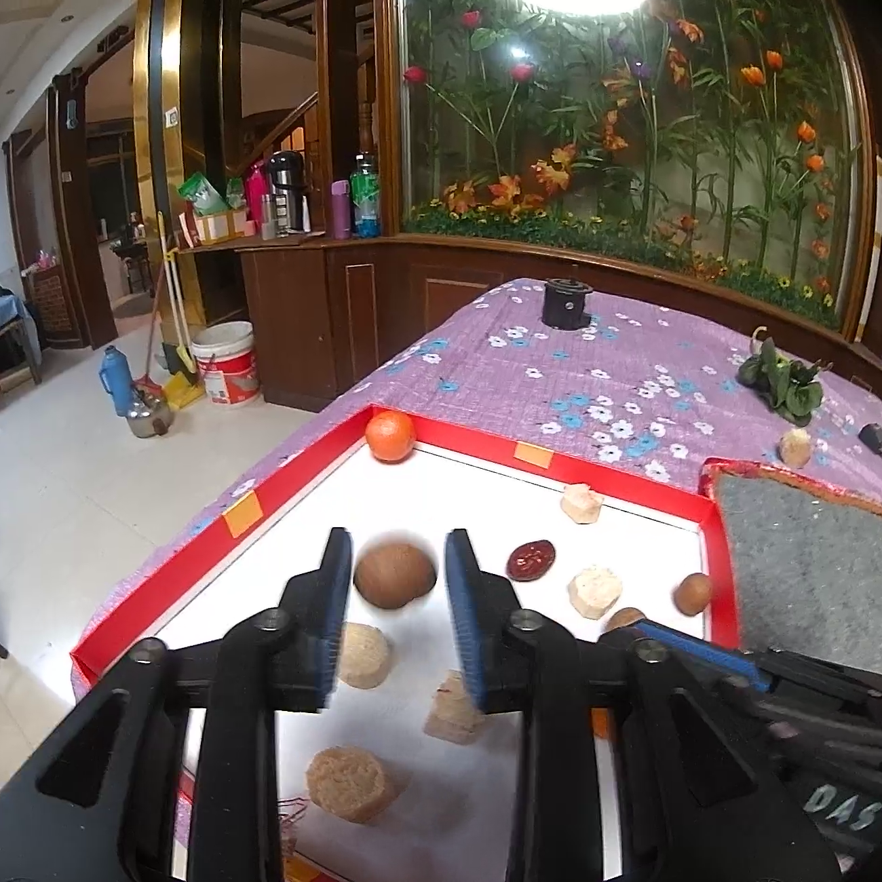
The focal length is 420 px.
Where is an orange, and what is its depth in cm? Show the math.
Position in the image: (391, 436)
Edges: (385, 410), (395, 463)
Size in the image = √((395 - 385)² + (463 - 410)²) = 54 px
True size ≈ 3.7 cm
Distance = focal length · true size / size in the image = 420 · 3.7 / 54 = 28.8 cm
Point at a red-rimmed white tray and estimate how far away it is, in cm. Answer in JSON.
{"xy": [604, 475], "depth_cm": 24.7}
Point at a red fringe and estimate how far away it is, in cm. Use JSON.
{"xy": [723, 466], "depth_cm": 26.4}
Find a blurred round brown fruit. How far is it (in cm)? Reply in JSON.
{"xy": [395, 576], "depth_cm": 11.2}
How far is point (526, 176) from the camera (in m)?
1.136
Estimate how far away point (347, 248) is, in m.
1.382
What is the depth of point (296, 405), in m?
1.851
